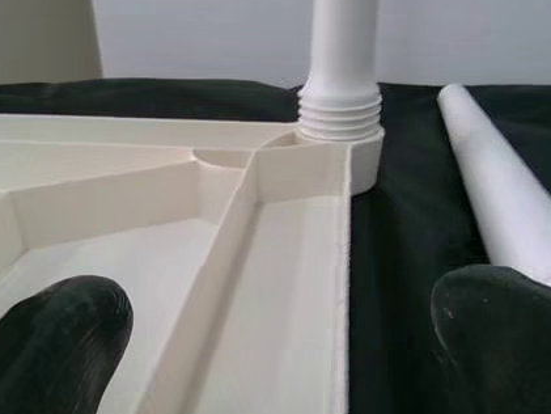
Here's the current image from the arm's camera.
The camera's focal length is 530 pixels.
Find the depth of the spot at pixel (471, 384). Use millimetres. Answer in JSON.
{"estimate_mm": 85}

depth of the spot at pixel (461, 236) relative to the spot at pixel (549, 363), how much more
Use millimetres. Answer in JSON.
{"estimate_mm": 212}

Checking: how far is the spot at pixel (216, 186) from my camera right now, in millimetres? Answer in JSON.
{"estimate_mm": 293}

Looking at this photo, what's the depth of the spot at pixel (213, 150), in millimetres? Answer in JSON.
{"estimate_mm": 306}

